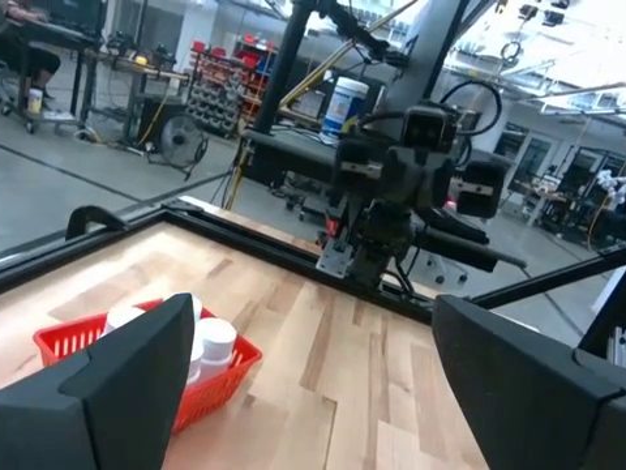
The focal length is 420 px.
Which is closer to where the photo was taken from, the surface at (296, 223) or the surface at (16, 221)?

surface at (16, 221)

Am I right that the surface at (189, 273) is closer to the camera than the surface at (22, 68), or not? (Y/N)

Y

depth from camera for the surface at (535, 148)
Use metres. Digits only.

4.51

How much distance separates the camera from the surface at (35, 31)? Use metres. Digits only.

3.58

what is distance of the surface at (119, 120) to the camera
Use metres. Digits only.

4.26

